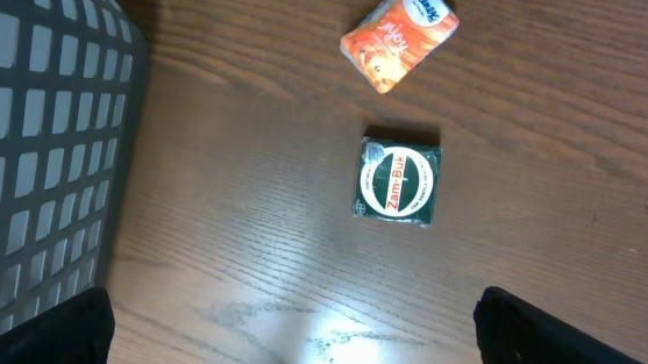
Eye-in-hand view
How far should the hand move laterally to line up with the small green Zam-Buk box at x=399, y=168? right by 8.5 centimeters
What's the hand-relative offset to the orange Kleenex tissue pack at x=410, y=25? right by 8.6 centimeters, up by 5.0 centimeters, forward by 22.0 centimeters
Would the hand remain short of the small green Zam-Buk box at x=399, y=168 following a 30 centimeters forward move along its axis? nope
